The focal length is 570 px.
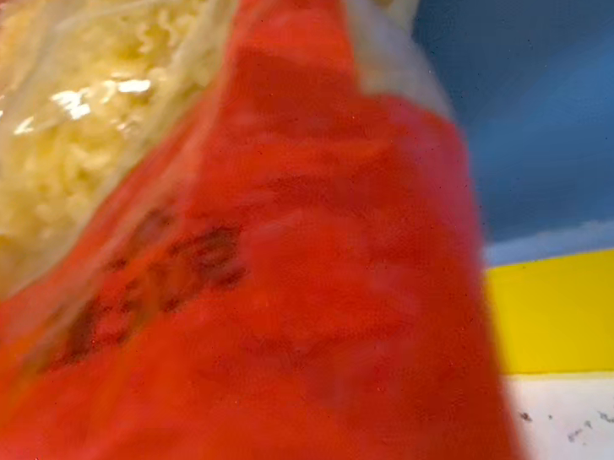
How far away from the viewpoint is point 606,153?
108mm

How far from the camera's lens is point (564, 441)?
0.774 ft

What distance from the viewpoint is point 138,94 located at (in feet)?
0.343

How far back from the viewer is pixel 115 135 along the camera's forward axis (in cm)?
10.4

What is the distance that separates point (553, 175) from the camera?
11.2 cm

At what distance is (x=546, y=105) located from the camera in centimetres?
11.5

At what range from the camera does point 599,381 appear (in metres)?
0.234

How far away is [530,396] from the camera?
0.805ft

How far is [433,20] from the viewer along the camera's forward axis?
13.5 centimetres
